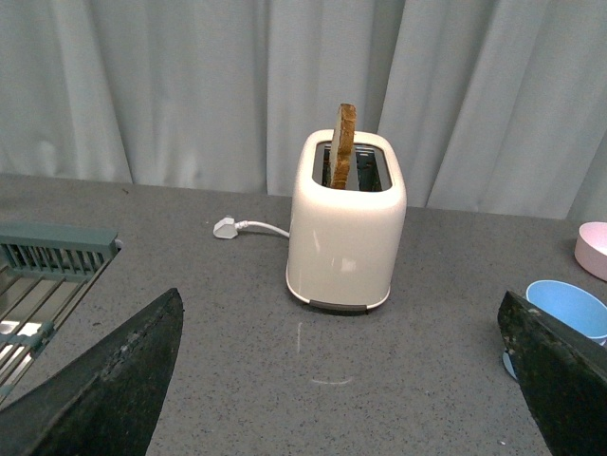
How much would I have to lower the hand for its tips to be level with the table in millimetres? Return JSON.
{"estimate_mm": 279}

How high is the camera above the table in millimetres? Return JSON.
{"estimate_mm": 351}

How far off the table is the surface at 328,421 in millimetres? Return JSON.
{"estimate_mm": 0}

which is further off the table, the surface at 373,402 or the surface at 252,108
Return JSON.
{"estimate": "surface at 252,108"}

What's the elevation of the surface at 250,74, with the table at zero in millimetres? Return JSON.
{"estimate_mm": 218}

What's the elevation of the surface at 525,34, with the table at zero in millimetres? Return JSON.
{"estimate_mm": 304}

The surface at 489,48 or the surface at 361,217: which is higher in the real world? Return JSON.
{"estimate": "surface at 489,48"}

